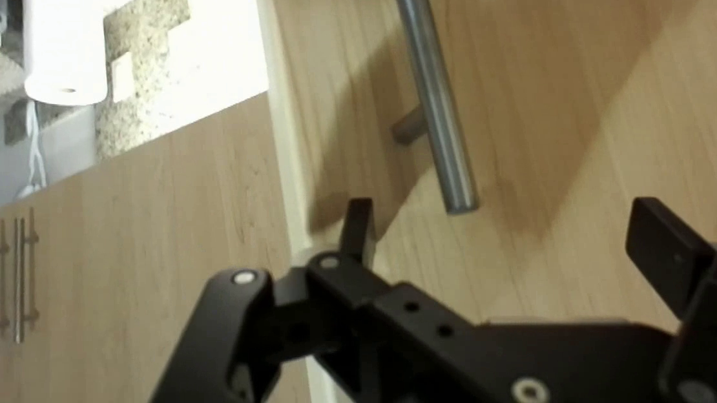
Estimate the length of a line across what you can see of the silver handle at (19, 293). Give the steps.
Physical size ≈ 20.8 cm
Endpoints: (19, 343), (20, 219)
Size in pixels = sqrt((20 - 19)^2 + (343 - 219)^2) = 124 px
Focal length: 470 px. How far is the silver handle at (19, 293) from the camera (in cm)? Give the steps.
Depth = focal length * physical size / size in pixels = 470 * 20.8 / 124 = 78.8 cm
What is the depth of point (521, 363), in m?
0.076
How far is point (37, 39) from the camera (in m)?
1.064
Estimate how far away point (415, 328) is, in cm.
8.6
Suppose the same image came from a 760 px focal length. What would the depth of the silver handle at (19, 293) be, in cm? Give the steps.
Depth = focal length * physical size / size in pixels = 760 * 20.8 / 124 = 127.5 cm
